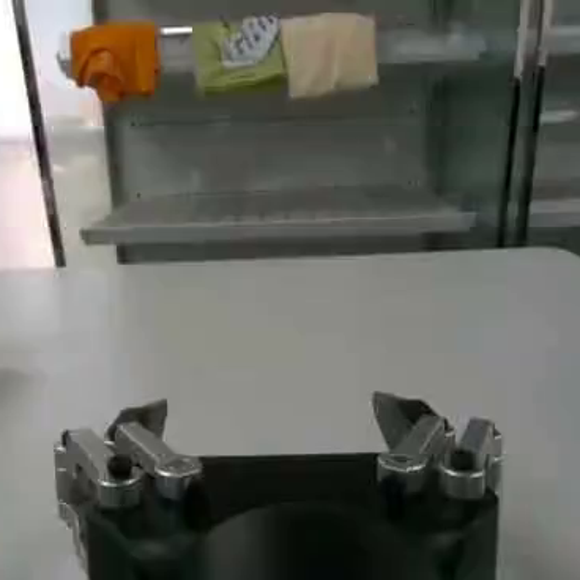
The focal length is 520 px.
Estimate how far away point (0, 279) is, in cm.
59.2
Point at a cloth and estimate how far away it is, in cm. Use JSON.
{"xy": [330, 55], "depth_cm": 105.5}
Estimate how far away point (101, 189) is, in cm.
150.9
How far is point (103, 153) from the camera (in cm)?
147.5
